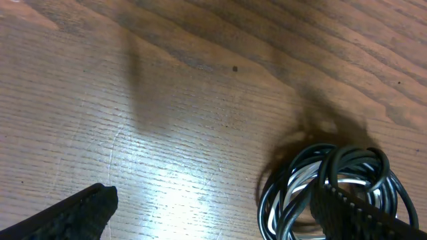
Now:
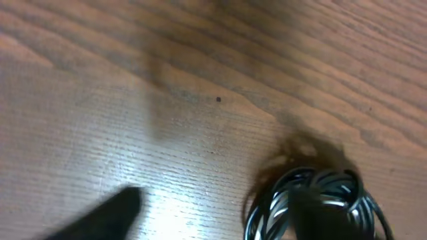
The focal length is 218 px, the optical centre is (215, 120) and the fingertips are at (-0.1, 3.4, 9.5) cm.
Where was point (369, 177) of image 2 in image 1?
[392, 157]
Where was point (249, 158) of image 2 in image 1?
[265, 133]
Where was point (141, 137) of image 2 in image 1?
[152, 107]
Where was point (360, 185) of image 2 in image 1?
[385, 163]
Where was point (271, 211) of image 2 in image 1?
[288, 187]
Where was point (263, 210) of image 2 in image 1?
[280, 186]
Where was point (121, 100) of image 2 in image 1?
[131, 67]
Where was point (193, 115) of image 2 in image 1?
[207, 86]
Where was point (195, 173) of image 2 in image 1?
[208, 148]
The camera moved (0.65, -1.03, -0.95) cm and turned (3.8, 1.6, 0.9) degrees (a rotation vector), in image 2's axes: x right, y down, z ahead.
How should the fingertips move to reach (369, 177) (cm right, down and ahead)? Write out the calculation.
Match in image 1: (392, 157)
Lens distortion: small
Corrected for the turn = (392, 157) rotated by (-3.8, -1.6, -0.9) degrees = (385, 168)
Disparity in x = 385 − 369 = 16 px
Pixels from centre = 385 − 215 = 170 px
Depth = (focal length × move right − pixels from centre × move ahead) / disparity = (218 × 0.65 − 170 × (-0.95)) / 16 = (141.7 − (-161.5)) / 16 = 303.2 / 16 = 18.9 cm
Right of the camera ≈ 13.6 cm
Down from the camera ≈ 5.0 cm
Offset = (right, down, depth) − fingertips = (13.6, 5.0, 18.9) − (-0.1, 3.4, 9.5) = (13.7, 1.6, 9.4) cm
Is that point where the fingertips would close? no
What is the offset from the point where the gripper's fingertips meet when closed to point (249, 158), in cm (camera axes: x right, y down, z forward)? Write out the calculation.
Match in image 1: (265, 133)
Lens distortion: small
Corrected for the turn = (265, 133) rotated by (-3.8, -1.6, -0.9) degrees = (259, 147)
Disparity in y = 147 − 158 = -11 px
Pixels from centre = 147 − 120 = 27 px
Depth = (focal length × move down − pixels from centre × move ahead) / disparity = (218 × (-1.03) − 27 × (-0.95)) / (-11) = (-224.54 − (-25.65)) / (-11) = -198.89 / (-11) = 18.1 cm
Right of the camera = (x − centre x) × depth / focal length = (249 − 215) × 18.1 / 218 = 2.8 cm
Down from the camera = (y − centre y) × depth / focal length = (158 − 120) × 18.1 / 218 = 3.2 cm
Offset = (right, down, depth) − fingertips = (2.8, 3.2, 18.1) − (-0.1, 3.4, 9.5) = (2.9, -0.2, 8.6) cm
Is that point where the fingertips would close? no
